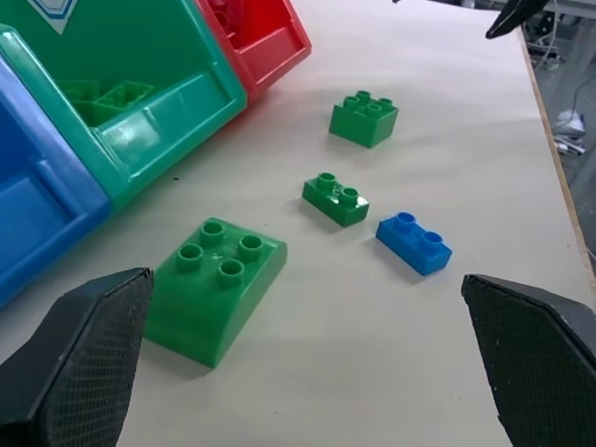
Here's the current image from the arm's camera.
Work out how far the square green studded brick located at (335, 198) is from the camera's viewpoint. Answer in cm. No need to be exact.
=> Looks like 22 centimetres.
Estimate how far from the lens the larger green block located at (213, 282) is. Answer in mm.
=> Around 154 millimetres.
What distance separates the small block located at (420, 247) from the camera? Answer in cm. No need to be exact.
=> Depth: 20 centimetres.
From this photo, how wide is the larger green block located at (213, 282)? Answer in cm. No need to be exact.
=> Looks like 3 centimetres.
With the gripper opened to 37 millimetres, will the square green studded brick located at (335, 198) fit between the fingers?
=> Yes.
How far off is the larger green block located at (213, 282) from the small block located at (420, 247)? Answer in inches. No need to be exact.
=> I get 4 inches.
